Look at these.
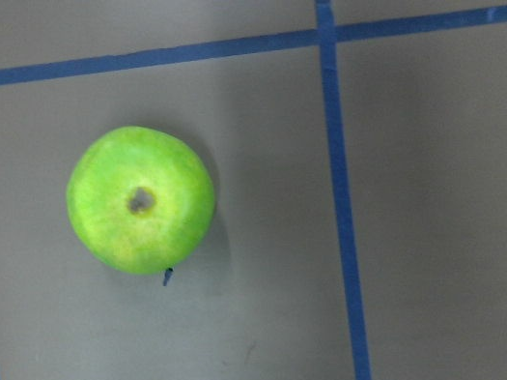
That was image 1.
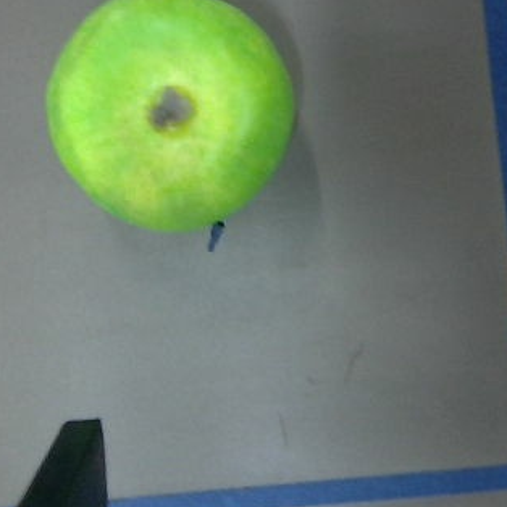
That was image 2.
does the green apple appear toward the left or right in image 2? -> Left
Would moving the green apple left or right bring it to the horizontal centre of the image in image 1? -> Right
